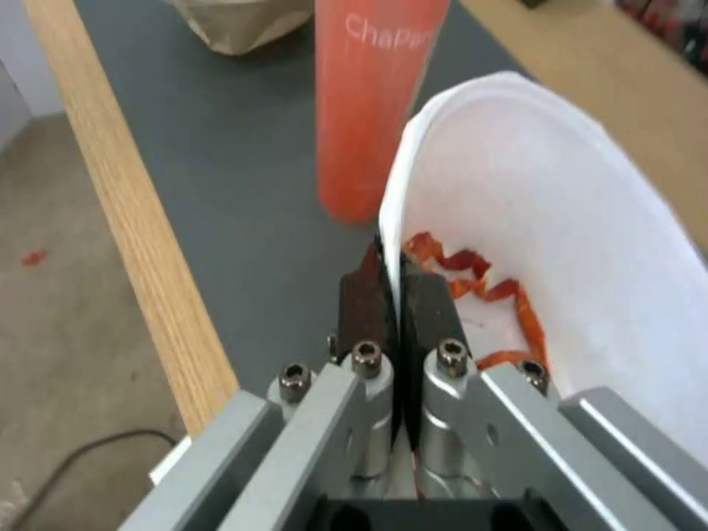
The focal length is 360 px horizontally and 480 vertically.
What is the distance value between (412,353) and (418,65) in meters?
0.14

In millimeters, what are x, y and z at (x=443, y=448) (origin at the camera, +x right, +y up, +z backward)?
(23, -36, -92)

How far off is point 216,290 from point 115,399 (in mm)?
902

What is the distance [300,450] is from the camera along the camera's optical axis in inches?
2.54

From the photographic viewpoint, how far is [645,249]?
0.19 meters

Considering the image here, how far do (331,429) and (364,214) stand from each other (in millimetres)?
223

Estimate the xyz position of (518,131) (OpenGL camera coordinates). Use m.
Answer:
(0.084, 0.051, -0.182)

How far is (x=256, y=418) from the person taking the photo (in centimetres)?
7.5

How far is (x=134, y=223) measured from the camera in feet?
0.87

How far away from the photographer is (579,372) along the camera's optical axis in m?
0.22

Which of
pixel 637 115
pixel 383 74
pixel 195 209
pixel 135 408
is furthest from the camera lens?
pixel 135 408

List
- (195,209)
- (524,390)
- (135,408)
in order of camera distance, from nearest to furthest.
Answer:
(524,390) < (195,209) < (135,408)

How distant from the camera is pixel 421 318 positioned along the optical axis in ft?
0.34

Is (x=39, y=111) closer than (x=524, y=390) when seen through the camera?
No

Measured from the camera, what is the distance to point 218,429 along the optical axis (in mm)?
72

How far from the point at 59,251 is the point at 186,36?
1.03m

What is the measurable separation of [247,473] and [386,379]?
36 millimetres

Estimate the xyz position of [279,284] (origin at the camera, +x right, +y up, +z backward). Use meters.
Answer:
(-0.055, -0.011, -0.263)

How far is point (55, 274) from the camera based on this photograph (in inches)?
40.79

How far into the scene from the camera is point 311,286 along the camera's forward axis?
0.27 meters

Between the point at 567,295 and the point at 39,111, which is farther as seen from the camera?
the point at 39,111

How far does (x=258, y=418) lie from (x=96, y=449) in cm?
107.8

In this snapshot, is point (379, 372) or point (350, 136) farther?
point (350, 136)
